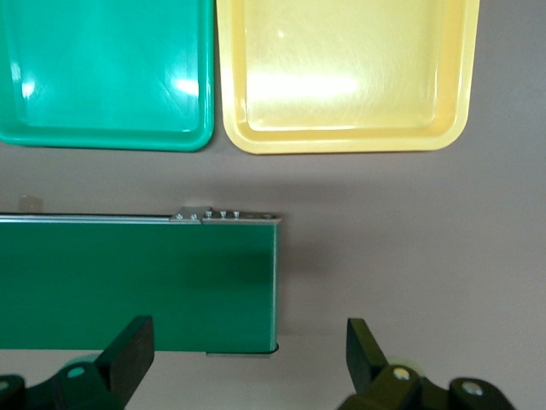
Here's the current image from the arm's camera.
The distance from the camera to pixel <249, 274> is 35.4 cm.
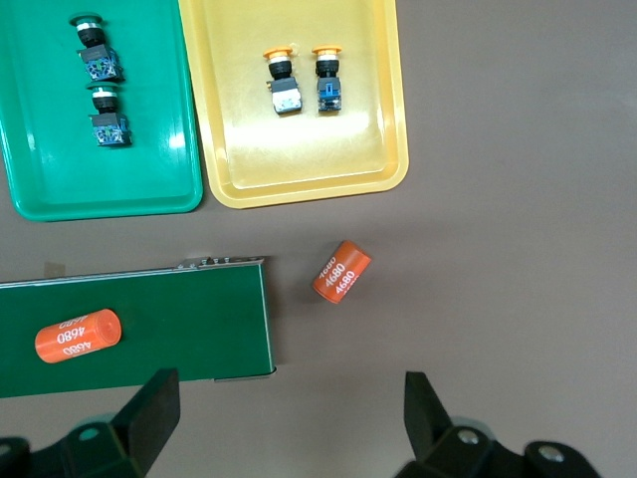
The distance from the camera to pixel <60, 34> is 49.6 cm.
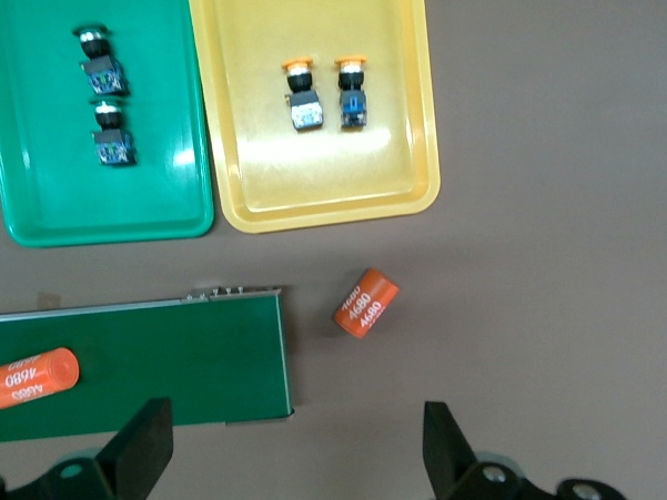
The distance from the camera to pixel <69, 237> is 52.1 cm.
